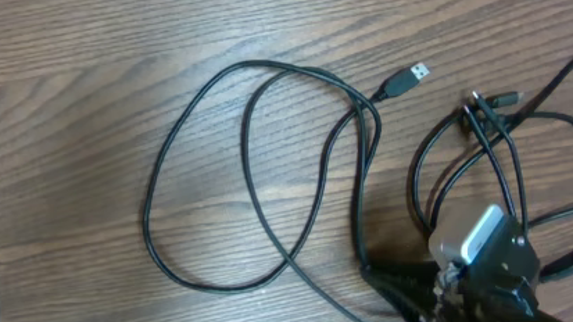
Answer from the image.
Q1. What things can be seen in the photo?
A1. The photo shows black cables with plugs, a wood-grain surface, and a dark device with a pale part at the lower right.

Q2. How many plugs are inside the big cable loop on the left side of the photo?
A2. There are no plugs inside that loop.

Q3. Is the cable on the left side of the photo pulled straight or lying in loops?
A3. It is lying in loose loops.

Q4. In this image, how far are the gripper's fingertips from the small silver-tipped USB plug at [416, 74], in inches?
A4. 12.8

